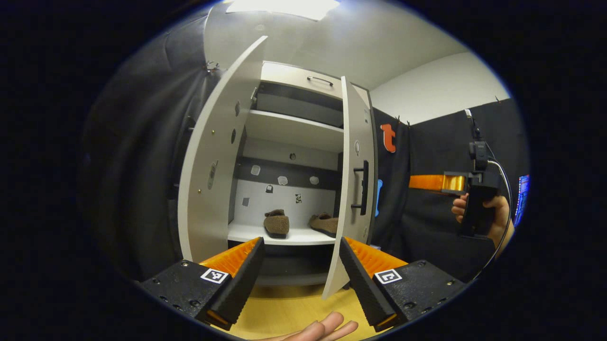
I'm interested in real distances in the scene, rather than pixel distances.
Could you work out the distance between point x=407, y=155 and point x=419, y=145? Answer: about 13.8 cm
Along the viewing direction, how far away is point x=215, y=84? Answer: about 69.6 cm
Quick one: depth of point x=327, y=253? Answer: about 67.8 cm
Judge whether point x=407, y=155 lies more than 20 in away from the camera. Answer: yes
